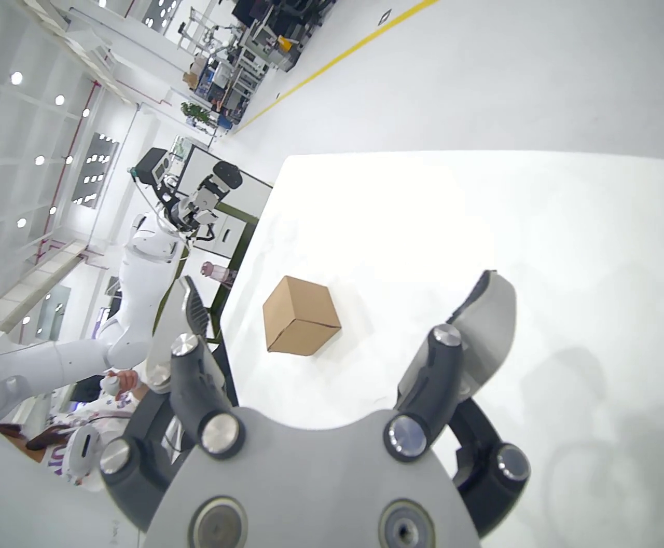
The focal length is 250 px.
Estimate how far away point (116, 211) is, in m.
5.683
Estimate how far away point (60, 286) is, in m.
4.826
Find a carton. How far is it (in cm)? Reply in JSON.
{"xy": [300, 322], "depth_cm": 33.1}
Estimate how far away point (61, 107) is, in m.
4.844
